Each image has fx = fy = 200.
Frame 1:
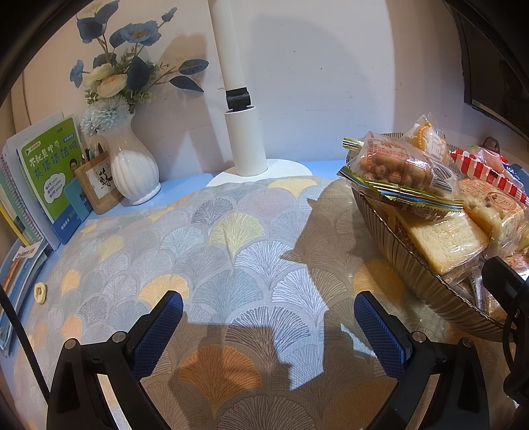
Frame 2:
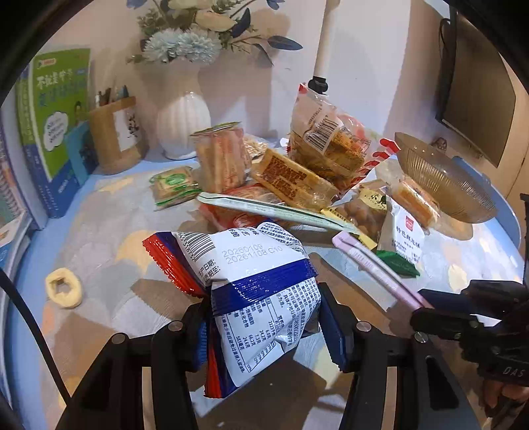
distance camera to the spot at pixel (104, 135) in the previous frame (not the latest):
22.5 cm
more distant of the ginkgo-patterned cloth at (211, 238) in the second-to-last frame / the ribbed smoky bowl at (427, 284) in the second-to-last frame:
the ginkgo-patterned cloth
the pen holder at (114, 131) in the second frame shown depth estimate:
22.9 cm
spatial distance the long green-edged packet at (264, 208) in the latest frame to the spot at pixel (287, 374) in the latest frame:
11.9 cm
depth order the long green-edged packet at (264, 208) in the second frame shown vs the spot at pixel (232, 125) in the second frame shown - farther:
the spot at pixel (232, 125) in the second frame shown
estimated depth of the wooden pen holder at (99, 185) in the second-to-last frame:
32.2 cm
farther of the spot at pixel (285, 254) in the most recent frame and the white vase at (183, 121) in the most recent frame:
the white vase at (183, 121) in the most recent frame
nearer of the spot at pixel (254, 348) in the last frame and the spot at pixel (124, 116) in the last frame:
the spot at pixel (254, 348) in the last frame
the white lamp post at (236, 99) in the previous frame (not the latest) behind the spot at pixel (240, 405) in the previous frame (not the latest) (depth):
13.0 cm
